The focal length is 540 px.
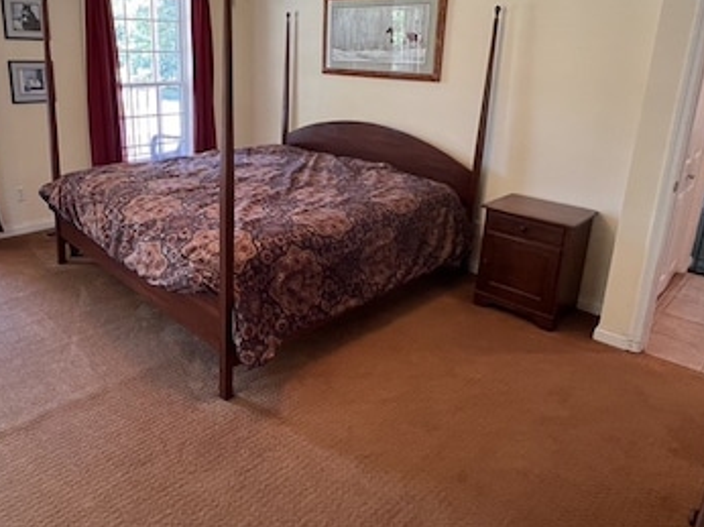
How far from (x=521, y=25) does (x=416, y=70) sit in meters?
0.82

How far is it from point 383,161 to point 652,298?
2.01 meters

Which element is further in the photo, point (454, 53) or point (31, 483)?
point (454, 53)

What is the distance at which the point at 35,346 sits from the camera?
8.93ft

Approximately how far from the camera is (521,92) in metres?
3.49

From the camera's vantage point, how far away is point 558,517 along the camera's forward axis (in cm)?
208

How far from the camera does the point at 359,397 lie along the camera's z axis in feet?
8.51

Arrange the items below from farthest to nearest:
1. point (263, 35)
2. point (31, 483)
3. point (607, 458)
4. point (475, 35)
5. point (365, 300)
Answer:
point (263, 35) > point (475, 35) > point (365, 300) > point (607, 458) > point (31, 483)

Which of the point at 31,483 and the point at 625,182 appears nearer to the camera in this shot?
the point at 31,483

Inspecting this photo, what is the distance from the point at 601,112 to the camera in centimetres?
323

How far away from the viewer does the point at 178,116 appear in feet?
16.1

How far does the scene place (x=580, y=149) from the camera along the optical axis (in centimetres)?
337

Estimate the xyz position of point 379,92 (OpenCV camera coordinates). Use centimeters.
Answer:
(20, -138, 420)

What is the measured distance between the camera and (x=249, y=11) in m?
4.92

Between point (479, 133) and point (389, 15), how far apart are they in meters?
1.19

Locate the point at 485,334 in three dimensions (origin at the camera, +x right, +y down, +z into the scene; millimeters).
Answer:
(729, 373, 3226)

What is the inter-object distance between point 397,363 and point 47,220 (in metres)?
3.22

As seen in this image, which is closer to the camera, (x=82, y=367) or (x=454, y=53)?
(x=82, y=367)

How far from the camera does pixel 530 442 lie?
242cm

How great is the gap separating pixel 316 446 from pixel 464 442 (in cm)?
61

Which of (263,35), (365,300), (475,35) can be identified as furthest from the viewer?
(263,35)

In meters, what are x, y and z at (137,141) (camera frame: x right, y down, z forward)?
(-1.99, -1.14, 4.70)

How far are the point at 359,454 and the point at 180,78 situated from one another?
12.8 ft
